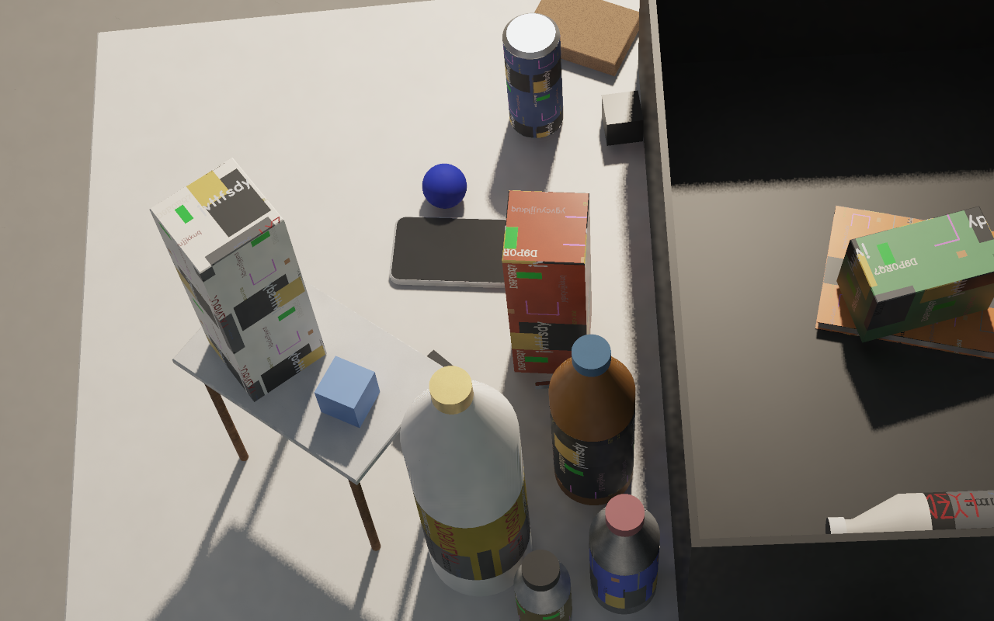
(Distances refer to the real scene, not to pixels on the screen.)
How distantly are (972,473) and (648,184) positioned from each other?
1.307 feet

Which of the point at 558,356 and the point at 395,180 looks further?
the point at 395,180

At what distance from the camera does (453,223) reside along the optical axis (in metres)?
1.58

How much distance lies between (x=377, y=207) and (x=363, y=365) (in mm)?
327

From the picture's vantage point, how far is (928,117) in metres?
1.61

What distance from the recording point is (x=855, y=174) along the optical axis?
5.204ft

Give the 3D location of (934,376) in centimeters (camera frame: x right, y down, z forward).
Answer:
(38.8, 5.8, 147.8)

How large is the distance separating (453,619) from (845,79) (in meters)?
0.66

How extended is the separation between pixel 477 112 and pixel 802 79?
32.1 cm

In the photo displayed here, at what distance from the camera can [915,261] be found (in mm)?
1428

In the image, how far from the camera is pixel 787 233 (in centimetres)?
155.9

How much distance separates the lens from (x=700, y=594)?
1273 mm

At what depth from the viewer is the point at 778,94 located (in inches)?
64.43

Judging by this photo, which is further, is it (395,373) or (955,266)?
(955,266)

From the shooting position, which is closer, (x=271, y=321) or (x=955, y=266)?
(x=271, y=321)

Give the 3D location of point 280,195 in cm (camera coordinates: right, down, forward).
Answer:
(-21.0, -11.2, 161.7)

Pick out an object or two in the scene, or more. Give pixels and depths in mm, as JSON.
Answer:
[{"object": "bottle", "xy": [592, 423], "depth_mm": 1303}, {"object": "ball", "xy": [444, 185], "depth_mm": 1564}]

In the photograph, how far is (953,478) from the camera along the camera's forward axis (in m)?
1.43
